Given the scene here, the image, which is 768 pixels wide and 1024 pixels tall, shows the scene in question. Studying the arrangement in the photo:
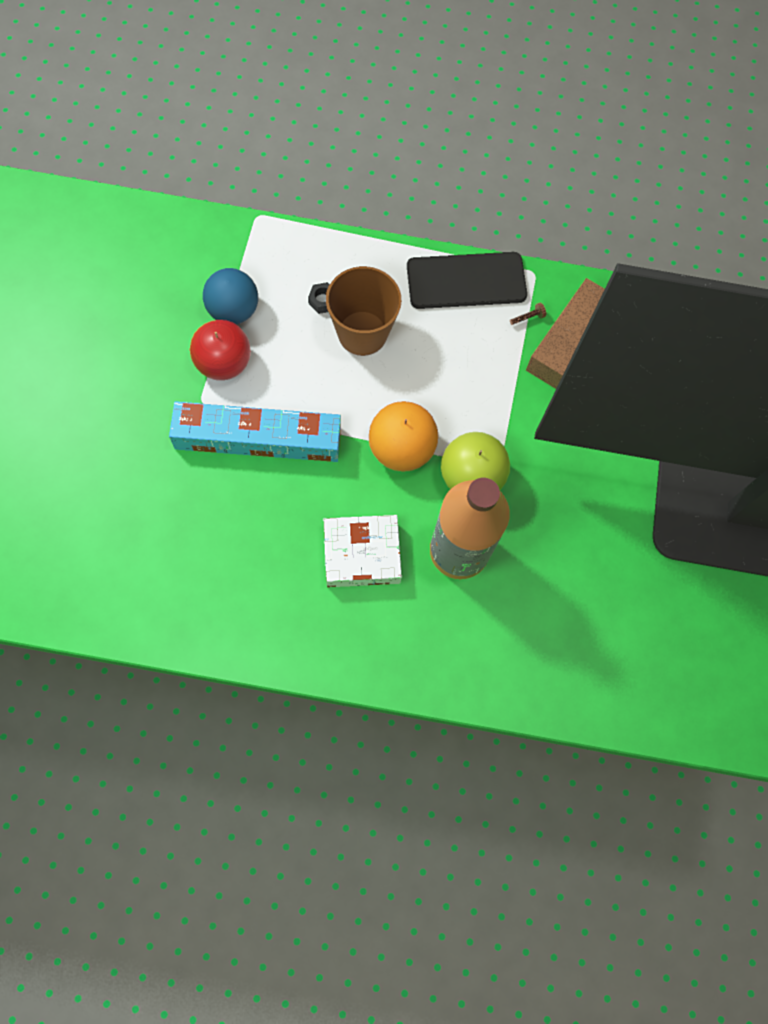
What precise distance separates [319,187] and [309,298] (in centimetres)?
105.4

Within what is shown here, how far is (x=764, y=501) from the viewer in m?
1.04

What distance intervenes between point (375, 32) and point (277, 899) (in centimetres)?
190.3

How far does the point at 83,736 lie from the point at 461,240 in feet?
4.19

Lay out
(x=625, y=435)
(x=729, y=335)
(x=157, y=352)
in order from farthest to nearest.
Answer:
(x=157, y=352), (x=625, y=435), (x=729, y=335)

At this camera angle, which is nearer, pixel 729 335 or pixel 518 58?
pixel 729 335

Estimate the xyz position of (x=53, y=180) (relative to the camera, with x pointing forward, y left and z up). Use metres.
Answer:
(1.236, 0.424, 0.425)

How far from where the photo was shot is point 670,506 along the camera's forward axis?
3.677ft

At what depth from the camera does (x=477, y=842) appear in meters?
1.72

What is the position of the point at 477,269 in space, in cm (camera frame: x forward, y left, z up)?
(121.0, -11.7, 30.4)

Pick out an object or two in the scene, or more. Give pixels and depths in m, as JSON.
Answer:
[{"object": "bottle", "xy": [469, 528], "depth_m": 0.946}, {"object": "nut", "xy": [314, 294], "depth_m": 1.181}]

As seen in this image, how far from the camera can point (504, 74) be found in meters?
2.24

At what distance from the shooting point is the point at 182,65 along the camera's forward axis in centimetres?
221.5

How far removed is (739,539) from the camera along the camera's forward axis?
1.11m

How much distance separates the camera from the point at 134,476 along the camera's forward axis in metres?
1.12

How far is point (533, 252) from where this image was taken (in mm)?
2098

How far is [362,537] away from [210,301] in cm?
33.4

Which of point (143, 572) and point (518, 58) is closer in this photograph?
point (143, 572)
